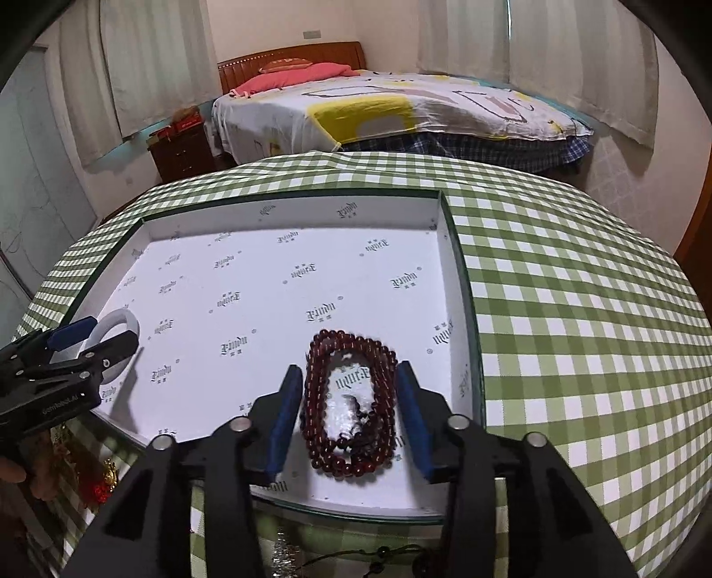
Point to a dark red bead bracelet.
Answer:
(352, 400)

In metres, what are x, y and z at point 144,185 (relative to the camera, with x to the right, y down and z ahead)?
(-1.793, -1.057, 1.748)

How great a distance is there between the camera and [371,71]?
1.75 m

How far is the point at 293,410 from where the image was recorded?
9.7 cm

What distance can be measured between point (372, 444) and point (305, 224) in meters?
0.19

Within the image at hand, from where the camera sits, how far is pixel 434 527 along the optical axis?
86mm

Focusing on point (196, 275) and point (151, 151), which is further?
point (151, 151)

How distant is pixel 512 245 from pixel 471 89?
1083mm

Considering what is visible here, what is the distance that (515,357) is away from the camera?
0.445ft

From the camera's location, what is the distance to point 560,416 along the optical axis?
107mm

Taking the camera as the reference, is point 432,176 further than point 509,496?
Yes

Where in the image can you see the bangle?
[117,329]

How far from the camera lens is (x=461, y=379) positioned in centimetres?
11.7

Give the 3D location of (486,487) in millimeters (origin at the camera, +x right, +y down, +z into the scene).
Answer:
(34, 45, 49)

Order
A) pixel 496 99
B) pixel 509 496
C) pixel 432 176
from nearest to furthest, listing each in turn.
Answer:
pixel 509 496 → pixel 432 176 → pixel 496 99

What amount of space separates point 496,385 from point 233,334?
16.1 cm

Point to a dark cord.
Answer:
(383, 556)

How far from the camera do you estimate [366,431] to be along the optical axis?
111 mm

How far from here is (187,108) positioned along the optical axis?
4.557ft

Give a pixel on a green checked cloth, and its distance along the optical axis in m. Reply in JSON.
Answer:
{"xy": [579, 311], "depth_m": 0.148}

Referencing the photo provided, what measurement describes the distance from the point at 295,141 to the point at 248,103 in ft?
1.74
